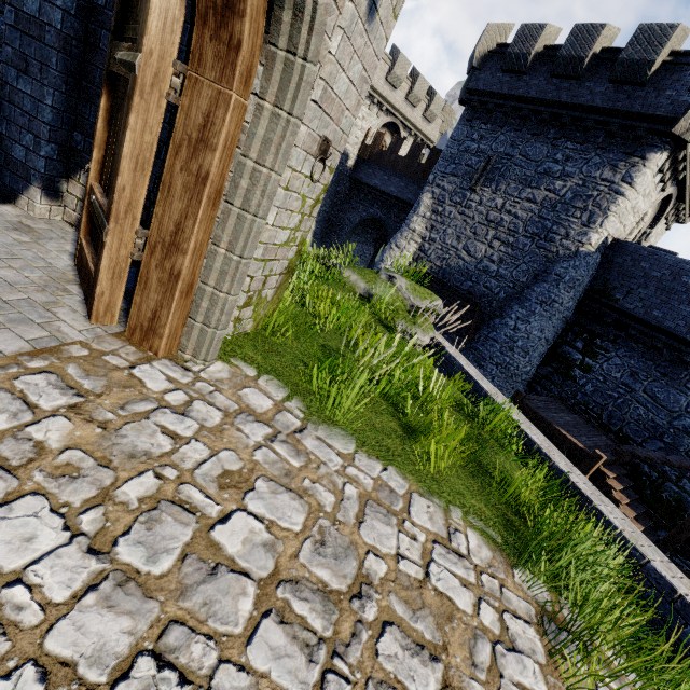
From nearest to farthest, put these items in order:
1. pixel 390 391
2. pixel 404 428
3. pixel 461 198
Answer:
pixel 404 428
pixel 390 391
pixel 461 198

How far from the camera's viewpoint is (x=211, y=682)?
146 cm

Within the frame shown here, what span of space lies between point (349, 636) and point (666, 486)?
671 inches

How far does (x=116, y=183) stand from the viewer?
2566mm

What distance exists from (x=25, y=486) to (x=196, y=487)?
2.74 ft

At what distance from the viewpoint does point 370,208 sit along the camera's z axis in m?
27.7

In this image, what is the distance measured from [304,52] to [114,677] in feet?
11.3

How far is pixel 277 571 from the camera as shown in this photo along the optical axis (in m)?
1.97

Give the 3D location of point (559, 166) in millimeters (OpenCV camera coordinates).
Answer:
(9605, -8008, 15484)

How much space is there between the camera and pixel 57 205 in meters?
4.50

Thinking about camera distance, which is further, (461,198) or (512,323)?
(461,198)

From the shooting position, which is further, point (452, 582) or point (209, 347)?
point (209, 347)

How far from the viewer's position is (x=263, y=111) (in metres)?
2.47

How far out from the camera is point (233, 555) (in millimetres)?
1938

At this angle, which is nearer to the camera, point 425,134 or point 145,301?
point 145,301

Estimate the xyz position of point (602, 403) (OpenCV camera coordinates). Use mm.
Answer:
(11255, 2572, 15102)

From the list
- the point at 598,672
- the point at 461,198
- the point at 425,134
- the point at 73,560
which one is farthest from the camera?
the point at 425,134

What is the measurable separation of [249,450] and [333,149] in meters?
3.15

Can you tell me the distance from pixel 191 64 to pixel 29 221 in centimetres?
337

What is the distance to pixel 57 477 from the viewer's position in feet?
6.15

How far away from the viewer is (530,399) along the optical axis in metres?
13.1

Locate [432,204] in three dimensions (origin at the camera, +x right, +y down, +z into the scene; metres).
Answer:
(5.07, -8.12, 19.91)

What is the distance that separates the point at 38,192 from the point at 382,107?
93.9 ft
